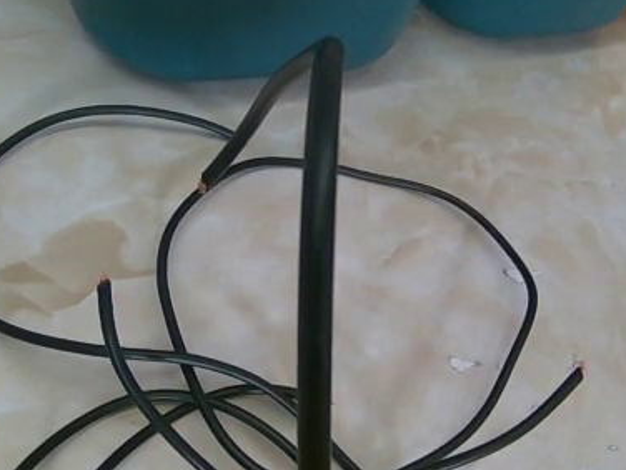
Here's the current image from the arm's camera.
How distant is the spot at pixel (252, 32) from the spot at pixel (25, 149), in mm? Roughly is fine. Format: JSON
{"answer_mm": 87}

camera to the spot at pixel (501, 170) distance pls
Answer in mm. Roughly is fine. Format: JSON
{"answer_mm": 286}

The spot at pixel (457, 367) vs the spot at pixel (2, 355): is the first one nearer the camera? Format: JSON
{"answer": false}

i need the depth for the spot at pixel (565, 319)
Answer in mm. Roughly is fine. Format: JSON
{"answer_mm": 245}

distance from camera to the spot at pixel (9, 115), in mm? Roughly is fine. Format: JSON
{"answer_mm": 225}

Along the viewing direction, how far away is the spot at pixel (252, 32), in mm? Roughly is fine. Format: JSON
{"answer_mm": 237}

